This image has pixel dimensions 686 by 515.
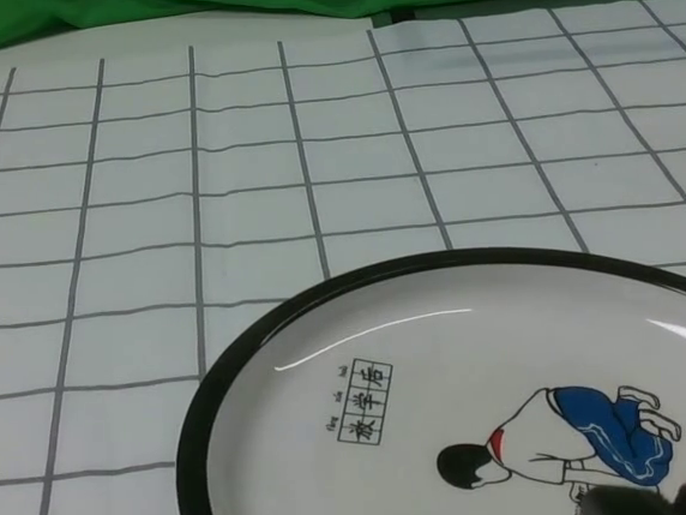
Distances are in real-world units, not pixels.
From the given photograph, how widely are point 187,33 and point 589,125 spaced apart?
234 mm

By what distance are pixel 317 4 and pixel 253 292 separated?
0.869 feet

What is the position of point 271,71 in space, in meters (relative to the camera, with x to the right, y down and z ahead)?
(-0.036, -0.094, 0.550)

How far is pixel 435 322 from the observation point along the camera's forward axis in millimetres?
354

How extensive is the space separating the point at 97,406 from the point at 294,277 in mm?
92

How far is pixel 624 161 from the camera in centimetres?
45.7

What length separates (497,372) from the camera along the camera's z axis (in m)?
0.337

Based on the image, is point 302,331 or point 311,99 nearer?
point 302,331

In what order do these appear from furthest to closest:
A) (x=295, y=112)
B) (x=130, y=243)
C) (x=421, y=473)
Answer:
(x=295, y=112)
(x=130, y=243)
(x=421, y=473)

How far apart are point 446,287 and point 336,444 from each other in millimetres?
74

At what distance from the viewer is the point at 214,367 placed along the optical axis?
321 mm

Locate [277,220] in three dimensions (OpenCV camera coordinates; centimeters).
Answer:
(-2.6, -1.5, 43.1)

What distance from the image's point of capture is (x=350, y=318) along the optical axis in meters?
0.351

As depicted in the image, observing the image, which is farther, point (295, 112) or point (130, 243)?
point (295, 112)

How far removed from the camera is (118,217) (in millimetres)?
436

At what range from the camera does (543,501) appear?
29.4cm

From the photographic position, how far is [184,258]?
1.342 ft

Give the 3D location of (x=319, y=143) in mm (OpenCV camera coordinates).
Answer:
(-11, -51, 484)

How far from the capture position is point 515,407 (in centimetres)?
32.4

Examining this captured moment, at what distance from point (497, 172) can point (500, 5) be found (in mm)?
176

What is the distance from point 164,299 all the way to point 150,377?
0.044 metres

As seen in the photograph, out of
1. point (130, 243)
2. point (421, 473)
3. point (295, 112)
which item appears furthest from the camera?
point (295, 112)
